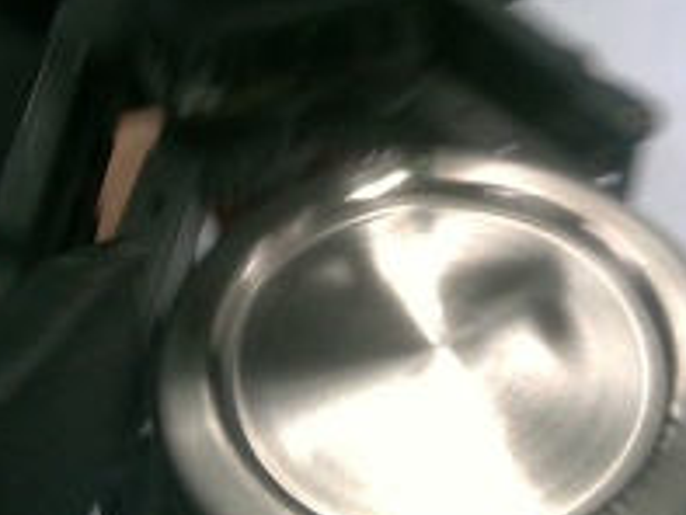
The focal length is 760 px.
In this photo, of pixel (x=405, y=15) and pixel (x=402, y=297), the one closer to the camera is pixel (x=402, y=297).
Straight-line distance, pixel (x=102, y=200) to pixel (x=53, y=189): 1.5 centimetres.
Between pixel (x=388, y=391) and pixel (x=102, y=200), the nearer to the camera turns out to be pixel (x=388, y=391).
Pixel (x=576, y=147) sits 14.7 centimetres from the camera.
